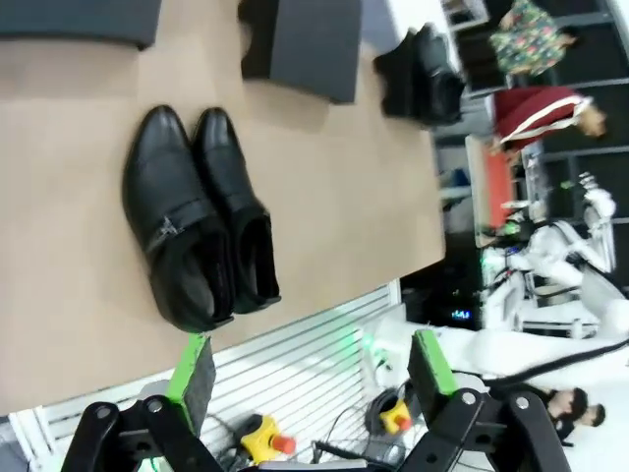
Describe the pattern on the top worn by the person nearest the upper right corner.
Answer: It has a colourful, flower-like print on a greenish background.
What's the camera's distance to the point at (184, 197) (metres)? Answer in JSON.
Answer: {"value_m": 0.360}
Straight-line distance, the point at (480, 250) to the point at (344, 173) (metres)? Answer in JSON.
Answer: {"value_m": 1.389}
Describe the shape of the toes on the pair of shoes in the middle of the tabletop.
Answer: Rounded and tapered
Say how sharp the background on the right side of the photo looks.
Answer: Blurry and out of focus
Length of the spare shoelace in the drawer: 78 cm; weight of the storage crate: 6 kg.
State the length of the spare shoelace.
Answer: 78 cm
